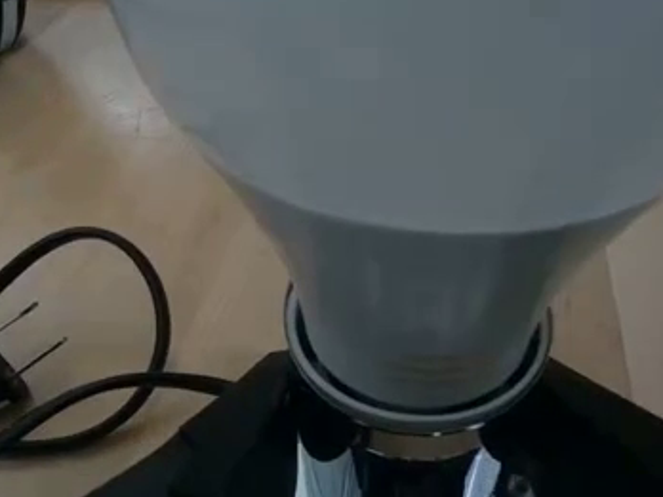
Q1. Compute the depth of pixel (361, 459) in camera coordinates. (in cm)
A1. 9.2

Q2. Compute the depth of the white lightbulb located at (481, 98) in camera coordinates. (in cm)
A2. 4.8

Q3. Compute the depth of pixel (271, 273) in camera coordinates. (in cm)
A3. 20.9

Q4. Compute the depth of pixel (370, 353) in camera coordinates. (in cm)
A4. 7.5

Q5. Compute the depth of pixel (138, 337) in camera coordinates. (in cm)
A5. 19.2

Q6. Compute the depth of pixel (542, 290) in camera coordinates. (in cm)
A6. 6.5

